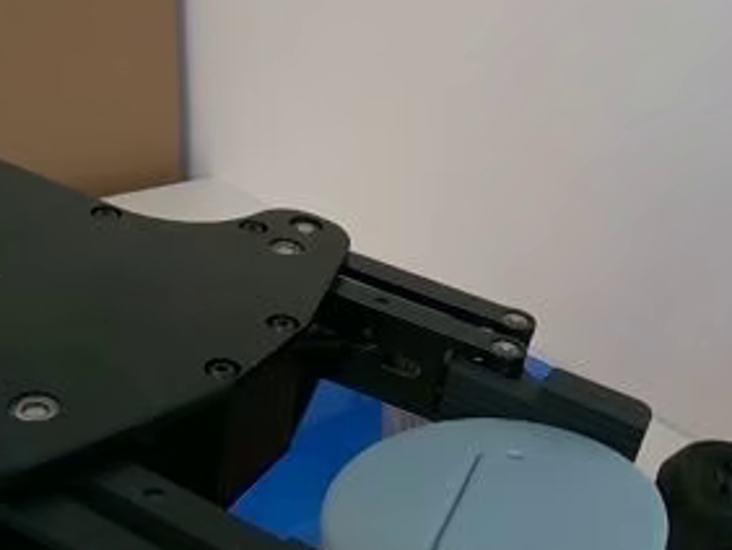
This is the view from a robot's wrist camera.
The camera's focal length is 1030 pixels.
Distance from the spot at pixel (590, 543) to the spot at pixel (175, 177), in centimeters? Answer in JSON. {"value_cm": 83.0}
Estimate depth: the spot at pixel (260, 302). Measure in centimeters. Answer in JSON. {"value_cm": 16.3}
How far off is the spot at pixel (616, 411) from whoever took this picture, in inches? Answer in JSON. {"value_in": 6.3}
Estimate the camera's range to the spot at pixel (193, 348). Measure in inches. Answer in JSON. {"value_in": 5.9}
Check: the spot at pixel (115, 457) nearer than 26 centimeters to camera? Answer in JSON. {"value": true}
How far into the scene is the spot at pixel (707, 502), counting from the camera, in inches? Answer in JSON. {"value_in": 10.2}
